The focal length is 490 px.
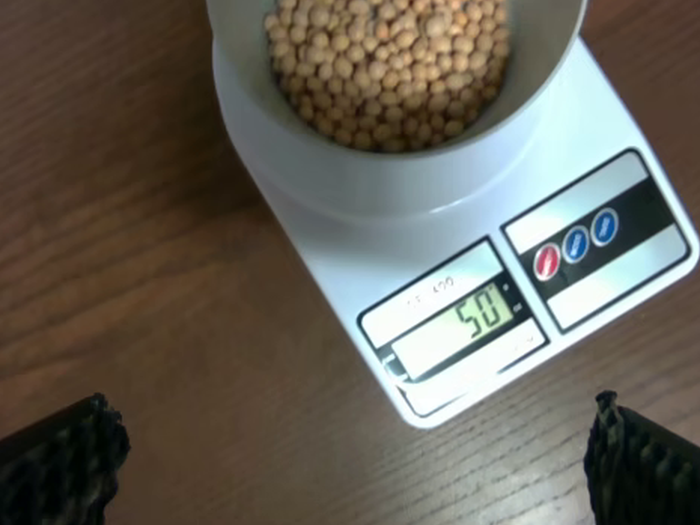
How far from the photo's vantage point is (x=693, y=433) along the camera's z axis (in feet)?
0.728

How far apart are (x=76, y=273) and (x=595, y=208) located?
24.4cm

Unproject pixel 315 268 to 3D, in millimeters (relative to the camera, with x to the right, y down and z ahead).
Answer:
(-15, 3, 210)

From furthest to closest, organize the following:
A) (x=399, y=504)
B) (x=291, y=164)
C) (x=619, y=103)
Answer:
(x=399, y=504), (x=619, y=103), (x=291, y=164)

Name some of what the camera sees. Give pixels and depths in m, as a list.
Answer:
- display (479, 315): 0.211 m
- beans (386, 65): 0.177 m

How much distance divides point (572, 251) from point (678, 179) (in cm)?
6.9

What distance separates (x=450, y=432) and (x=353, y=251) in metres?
0.098

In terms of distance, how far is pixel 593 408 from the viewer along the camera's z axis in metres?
0.225

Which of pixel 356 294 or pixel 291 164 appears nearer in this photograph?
pixel 291 164

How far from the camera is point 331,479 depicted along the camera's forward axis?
232mm

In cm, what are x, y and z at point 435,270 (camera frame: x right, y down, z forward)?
(3.7, 0.3, 20.9)

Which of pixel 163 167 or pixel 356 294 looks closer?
pixel 356 294

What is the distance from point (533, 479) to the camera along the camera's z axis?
0.742 feet

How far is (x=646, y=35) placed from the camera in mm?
226

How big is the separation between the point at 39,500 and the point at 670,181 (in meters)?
0.258

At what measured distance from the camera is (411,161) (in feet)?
0.538

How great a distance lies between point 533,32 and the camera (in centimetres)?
17.2

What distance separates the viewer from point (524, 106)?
143 mm
